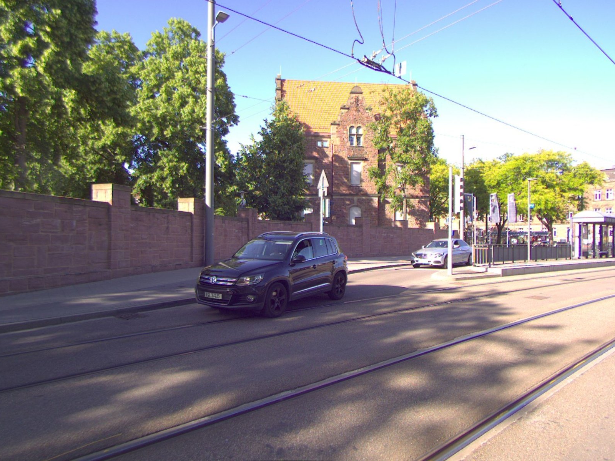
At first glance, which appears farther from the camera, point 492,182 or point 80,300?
point 492,182

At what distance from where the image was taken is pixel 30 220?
8.78m

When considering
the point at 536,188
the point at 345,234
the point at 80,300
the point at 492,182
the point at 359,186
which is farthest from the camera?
the point at 492,182

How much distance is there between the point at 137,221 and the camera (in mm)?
12150

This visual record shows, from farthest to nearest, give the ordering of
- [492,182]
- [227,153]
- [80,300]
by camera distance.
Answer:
[492,182] > [227,153] > [80,300]

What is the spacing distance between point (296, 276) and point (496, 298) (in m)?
5.19

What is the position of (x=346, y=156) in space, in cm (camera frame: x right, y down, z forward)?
(427, -796, 4236)

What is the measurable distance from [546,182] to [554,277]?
43.6m

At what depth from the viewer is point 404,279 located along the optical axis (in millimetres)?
13189

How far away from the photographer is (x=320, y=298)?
9198 mm

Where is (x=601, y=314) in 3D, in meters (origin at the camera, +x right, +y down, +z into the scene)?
(5.81, 1.59, 7.71)

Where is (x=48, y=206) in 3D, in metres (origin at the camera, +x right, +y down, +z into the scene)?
(-6.49, -0.57, 9.24)

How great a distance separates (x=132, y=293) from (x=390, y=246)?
74.6 ft

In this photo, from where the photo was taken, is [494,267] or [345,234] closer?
[494,267]

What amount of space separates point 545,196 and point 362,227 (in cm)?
3147

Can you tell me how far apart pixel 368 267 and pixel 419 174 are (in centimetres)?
2894

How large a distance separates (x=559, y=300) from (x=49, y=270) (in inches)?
492

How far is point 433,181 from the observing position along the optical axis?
6086 centimetres

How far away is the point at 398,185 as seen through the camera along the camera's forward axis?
37711 mm

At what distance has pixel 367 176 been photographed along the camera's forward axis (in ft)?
131

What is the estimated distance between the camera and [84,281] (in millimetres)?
9923

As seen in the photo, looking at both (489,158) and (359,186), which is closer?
(359,186)

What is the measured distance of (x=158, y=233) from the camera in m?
13.1
